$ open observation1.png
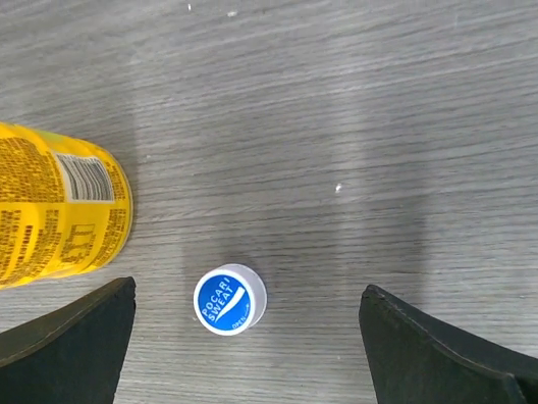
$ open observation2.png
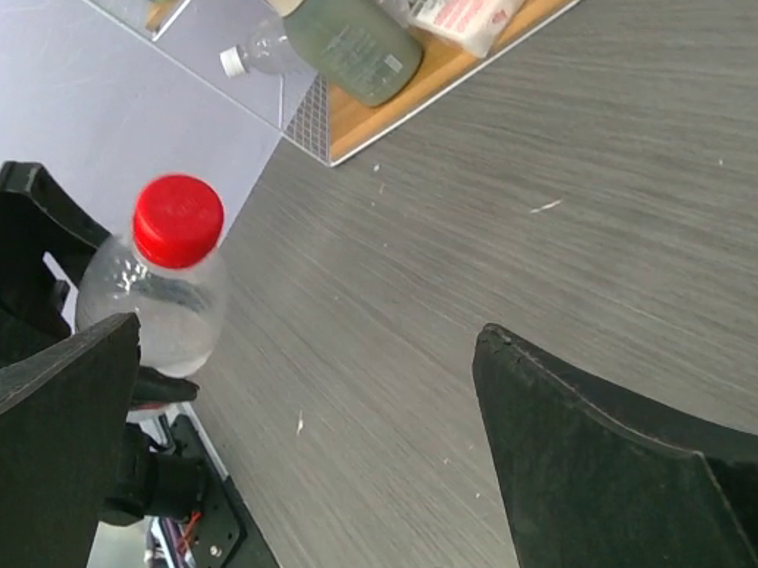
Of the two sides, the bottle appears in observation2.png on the left.
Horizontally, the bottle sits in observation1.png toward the left.
